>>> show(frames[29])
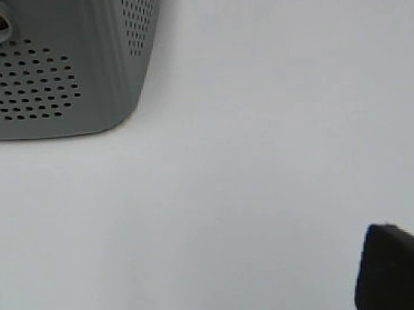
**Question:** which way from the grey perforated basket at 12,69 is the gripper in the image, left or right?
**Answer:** right

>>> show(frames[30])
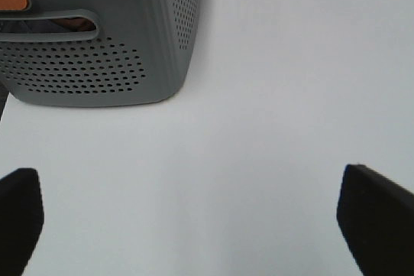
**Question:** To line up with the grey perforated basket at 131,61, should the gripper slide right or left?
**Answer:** left

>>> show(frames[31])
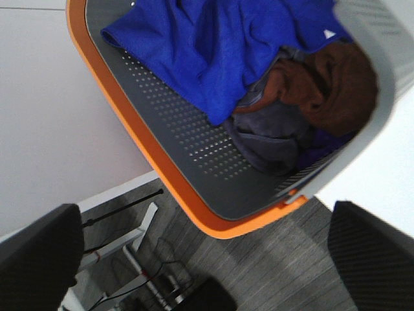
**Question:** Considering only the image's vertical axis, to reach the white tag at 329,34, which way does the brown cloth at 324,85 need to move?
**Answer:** up

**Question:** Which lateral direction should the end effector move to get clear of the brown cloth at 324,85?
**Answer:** left

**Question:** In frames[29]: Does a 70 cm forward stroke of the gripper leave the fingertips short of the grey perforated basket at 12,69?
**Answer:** no

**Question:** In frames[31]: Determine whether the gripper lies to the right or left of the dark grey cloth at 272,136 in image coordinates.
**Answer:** left

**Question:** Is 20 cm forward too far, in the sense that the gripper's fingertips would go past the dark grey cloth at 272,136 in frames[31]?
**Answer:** no

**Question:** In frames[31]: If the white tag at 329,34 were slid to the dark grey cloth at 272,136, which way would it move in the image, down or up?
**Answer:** down

